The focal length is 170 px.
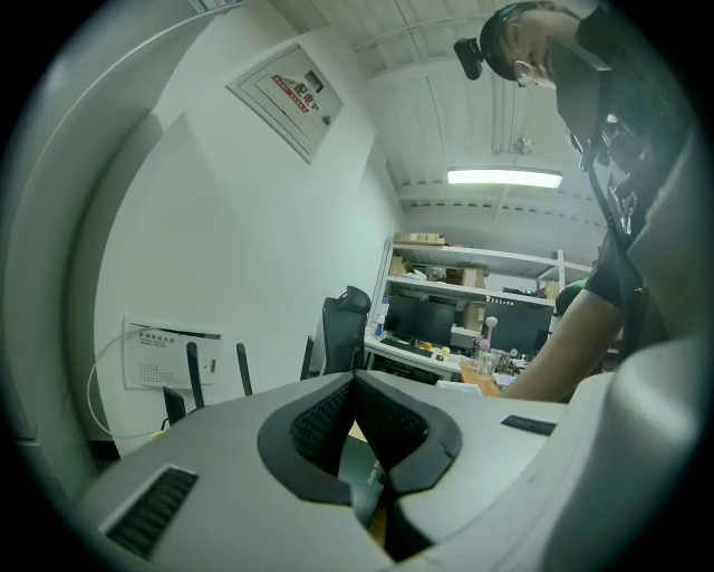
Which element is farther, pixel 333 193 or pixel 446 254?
pixel 446 254

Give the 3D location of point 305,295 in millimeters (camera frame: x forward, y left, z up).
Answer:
(790, 244, -45)

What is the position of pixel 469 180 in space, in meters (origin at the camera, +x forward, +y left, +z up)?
(1.341, -1.137, 1.064)

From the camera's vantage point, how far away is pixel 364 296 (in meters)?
1.221

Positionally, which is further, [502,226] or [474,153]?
[502,226]

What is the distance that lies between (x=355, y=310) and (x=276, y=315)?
620 millimetres

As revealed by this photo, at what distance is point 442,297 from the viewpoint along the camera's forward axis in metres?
2.133

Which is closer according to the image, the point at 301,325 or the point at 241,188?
the point at 241,188

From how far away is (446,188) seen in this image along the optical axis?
198.8 cm

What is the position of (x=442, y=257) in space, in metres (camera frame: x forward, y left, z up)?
(1.957, -1.081, 0.359)

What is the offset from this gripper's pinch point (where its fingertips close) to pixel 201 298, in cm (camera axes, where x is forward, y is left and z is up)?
(29.9, 48.0, 1.5)

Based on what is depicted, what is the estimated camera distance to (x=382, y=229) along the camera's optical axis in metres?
1.958

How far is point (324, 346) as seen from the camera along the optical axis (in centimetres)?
98.6

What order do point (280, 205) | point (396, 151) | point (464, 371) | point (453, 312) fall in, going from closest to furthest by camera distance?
point (280, 205)
point (464, 371)
point (453, 312)
point (396, 151)

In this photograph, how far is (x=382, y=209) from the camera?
1886 millimetres

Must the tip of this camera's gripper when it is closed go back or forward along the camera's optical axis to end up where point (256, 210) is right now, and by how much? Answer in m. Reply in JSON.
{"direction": "forward", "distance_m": 0.407}

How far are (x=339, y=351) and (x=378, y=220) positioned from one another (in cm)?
148.3

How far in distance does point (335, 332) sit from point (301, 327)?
248 mm

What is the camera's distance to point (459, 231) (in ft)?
7.546

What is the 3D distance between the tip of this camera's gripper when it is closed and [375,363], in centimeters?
174.1

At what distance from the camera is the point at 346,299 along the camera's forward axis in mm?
1045

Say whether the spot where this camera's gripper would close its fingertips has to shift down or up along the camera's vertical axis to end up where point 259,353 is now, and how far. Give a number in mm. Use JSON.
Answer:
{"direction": "down", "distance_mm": 221}

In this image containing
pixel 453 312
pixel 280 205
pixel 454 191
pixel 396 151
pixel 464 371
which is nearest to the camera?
pixel 280 205

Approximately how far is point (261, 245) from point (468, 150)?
2.244 metres

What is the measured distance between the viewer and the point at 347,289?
3.451 ft

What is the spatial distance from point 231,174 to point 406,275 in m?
1.843

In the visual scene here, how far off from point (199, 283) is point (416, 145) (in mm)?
2311
